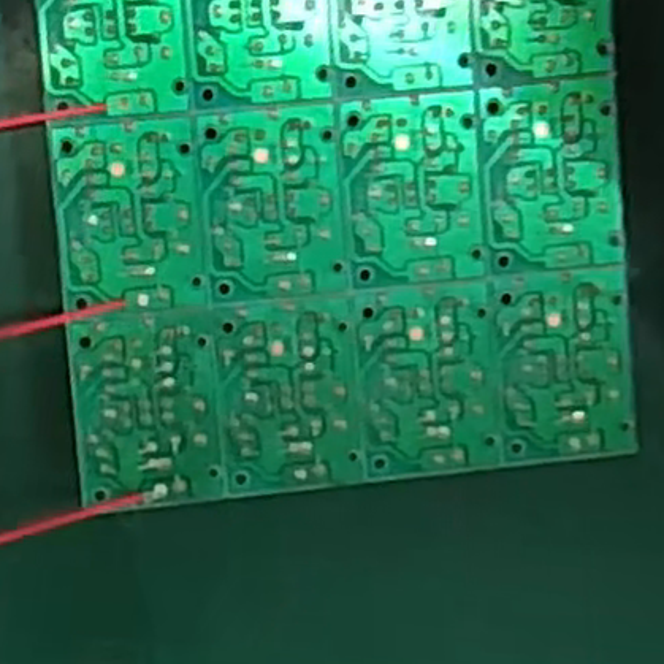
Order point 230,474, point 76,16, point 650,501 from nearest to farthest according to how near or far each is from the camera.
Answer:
point 76,16, point 230,474, point 650,501

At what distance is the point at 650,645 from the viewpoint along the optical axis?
0.831 ft

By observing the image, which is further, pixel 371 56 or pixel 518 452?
pixel 518 452

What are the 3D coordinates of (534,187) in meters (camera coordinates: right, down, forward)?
(0.037, -0.027, 0.208)

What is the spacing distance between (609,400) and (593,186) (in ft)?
0.131

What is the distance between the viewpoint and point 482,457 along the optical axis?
0.216m

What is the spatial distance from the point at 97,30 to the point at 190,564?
105 millimetres

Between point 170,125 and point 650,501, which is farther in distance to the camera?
point 650,501

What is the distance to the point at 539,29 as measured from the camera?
0.202 metres

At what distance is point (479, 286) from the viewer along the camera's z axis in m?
0.209

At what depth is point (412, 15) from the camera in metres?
0.196

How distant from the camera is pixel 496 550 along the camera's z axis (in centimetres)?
24.7

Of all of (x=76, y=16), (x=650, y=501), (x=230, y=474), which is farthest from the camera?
(x=650, y=501)

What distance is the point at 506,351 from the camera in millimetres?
214

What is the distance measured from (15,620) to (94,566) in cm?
1.9

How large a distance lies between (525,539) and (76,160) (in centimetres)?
12.3

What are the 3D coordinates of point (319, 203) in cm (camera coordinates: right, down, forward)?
(-0.2, -2.3, 20.0)

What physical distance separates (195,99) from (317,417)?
2.44 inches

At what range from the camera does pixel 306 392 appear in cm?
20.7

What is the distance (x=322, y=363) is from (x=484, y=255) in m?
0.035

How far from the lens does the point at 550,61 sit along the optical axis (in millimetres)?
203

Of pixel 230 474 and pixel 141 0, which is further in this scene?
pixel 230 474

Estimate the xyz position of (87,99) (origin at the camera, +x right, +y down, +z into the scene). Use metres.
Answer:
(-0.042, -0.040, 0.187)
